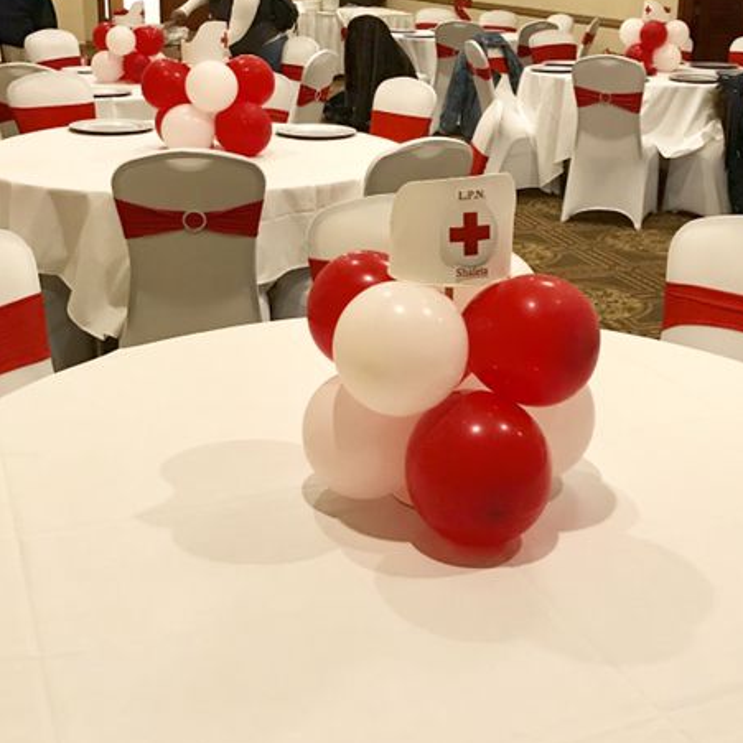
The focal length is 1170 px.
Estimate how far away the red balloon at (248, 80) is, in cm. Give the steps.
Edges: (252, 56), (252, 104)
Physical size ~ 16.0 cm
Size in the image = 104 - 56 = 48 px
Distance = focal length * physical size / size in the image = 1170 * 16.0 / 48 = 390.0 cm
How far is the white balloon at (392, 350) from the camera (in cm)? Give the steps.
Edges: (400, 281), (400, 419)
Physical size ~ 16.4 cm
Size in the image = 419 - 281 = 138 px
Distance = focal length * physical size / size in the image = 1170 * 16.4 / 138 = 139.0 cm
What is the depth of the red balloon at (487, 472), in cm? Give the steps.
Edges: (476, 389), (476, 555)
Physical size ~ 19.5 cm
Size in the image = 555 - 389 = 166 px
Distance = focal length * physical size / size in the image = 1170 * 19.5 / 166 = 137.4 cm
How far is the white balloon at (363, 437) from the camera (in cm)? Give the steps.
Edges: (336, 377), (337, 495)
Physical size ~ 14.9 cm
Size in the image = sqrt((337 - 336)**2 + (495 - 377)**2) = 118 px
Distance = focal length * physical size / size in the image = 1170 * 14.9 / 118 = 147.7 cm
